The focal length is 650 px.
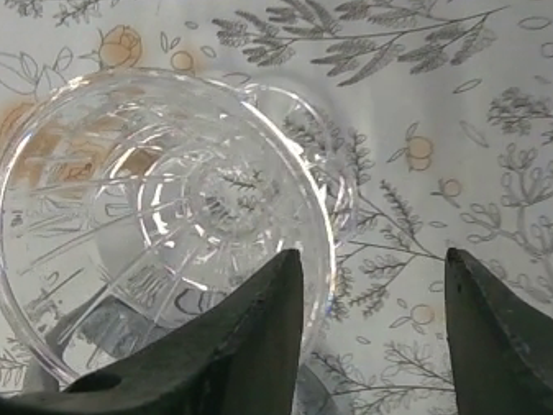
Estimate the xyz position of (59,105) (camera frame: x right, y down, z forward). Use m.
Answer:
(-0.087, -0.042, 0.277)

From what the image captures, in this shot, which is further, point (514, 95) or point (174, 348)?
point (514, 95)

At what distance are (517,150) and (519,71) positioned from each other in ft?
0.10

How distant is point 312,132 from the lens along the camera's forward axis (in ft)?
0.84

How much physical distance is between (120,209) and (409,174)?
0.12 m

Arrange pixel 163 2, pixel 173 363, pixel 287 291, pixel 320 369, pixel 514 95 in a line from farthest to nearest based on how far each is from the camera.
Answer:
pixel 320 369 > pixel 163 2 > pixel 514 95 > pixel 287 291 > pixel 173 363

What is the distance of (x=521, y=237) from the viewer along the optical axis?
244 millimetres

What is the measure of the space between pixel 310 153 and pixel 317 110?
1.7 centimetres

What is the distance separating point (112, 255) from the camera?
0.29m

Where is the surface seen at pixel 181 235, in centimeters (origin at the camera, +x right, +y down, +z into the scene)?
(-3.9, 1.1, 27.9)

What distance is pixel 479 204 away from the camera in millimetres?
245

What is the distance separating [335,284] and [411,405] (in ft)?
0.21

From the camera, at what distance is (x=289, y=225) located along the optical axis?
0.873 ft

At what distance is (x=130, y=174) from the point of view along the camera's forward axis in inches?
10.95

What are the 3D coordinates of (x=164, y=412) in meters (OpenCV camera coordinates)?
(-0.010, 0.019, 0.062)

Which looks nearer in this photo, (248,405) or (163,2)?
(248,405)

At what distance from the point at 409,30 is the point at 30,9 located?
6.06 inches

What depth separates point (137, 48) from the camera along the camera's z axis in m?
0.27

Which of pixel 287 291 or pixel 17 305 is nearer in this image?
pixel 287 291

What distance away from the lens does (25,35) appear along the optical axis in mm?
277

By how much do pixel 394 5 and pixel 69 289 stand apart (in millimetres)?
183

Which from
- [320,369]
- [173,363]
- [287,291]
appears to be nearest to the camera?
[173,363]

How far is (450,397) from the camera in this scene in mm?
268
